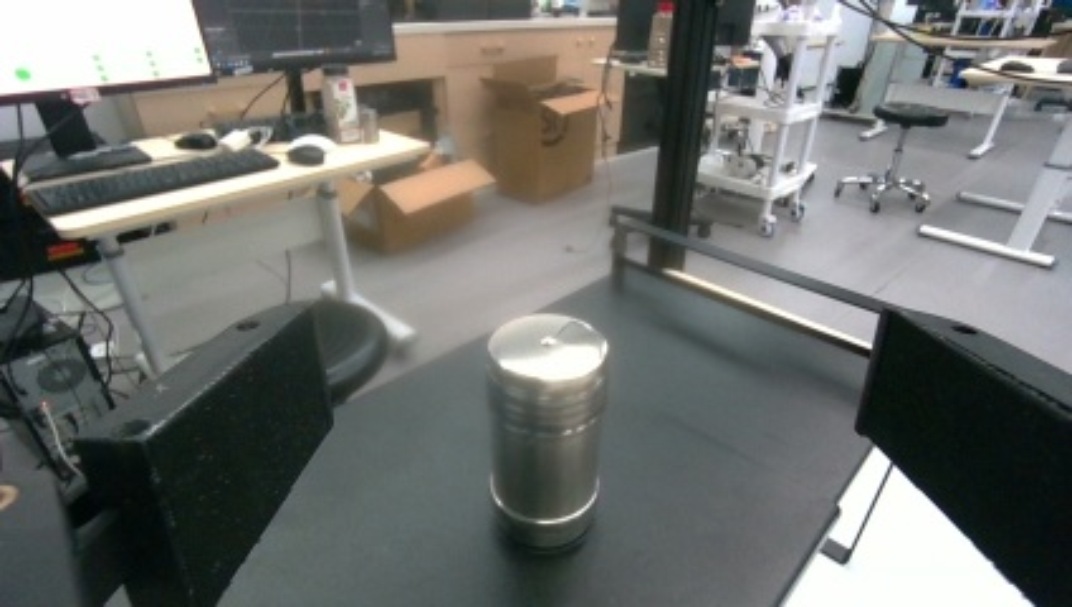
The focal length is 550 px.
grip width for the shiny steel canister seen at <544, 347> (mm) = 34
